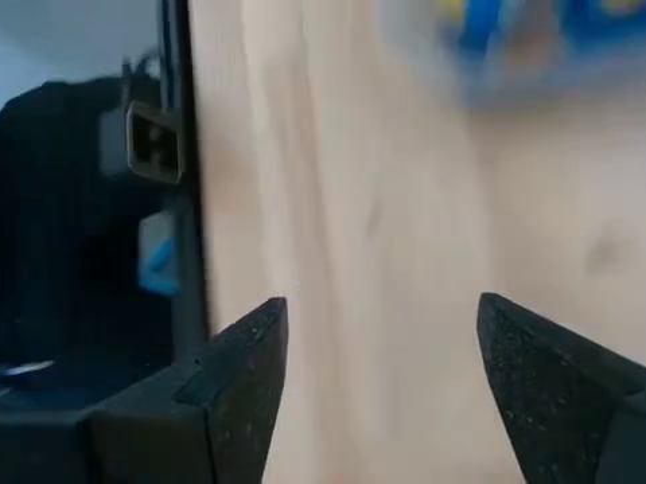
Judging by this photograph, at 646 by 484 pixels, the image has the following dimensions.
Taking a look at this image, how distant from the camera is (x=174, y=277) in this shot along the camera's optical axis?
1.045 ft

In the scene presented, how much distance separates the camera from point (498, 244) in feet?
0.756

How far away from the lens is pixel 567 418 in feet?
0.225

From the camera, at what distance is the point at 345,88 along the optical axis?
27.6 centimetres

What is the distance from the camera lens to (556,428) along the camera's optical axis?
0.072 meters

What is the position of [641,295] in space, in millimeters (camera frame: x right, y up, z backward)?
(154, -26, -202)

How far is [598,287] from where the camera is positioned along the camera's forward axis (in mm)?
210

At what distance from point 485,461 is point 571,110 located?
191 millimetres

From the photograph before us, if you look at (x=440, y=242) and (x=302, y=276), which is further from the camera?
(x=302, y=276)

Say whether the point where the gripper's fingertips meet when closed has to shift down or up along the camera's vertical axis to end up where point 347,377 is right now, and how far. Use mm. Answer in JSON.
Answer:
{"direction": "down", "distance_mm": 62}

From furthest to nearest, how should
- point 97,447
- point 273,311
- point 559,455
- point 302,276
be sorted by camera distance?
1. point 302,276
2. point 273,311
3. point 559,455
4. point 97,447

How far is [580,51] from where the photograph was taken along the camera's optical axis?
0.723ft

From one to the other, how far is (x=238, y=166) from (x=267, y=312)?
0.230 metres

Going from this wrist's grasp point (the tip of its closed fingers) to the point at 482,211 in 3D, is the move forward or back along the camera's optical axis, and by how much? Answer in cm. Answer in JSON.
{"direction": "forward", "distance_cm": 12.7}

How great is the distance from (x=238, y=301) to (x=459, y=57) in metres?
0.206

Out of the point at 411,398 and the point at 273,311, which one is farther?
the point at 411,398

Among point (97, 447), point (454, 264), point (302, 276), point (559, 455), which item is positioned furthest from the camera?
point (302, 276)

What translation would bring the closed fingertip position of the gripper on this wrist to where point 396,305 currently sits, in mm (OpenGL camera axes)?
(27, -19, -143)

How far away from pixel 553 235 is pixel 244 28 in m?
0.249

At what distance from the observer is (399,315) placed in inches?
9.84

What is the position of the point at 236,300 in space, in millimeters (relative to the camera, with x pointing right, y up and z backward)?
(-58, -40, -297)

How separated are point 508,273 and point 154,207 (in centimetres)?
25.2

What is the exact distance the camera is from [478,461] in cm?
22.6

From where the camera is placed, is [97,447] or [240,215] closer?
[97,447]

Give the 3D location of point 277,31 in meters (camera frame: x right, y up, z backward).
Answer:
(-0.031, 0.145, -0.301)

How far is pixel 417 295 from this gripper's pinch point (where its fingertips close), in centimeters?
14.4

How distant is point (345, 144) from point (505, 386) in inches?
8.13
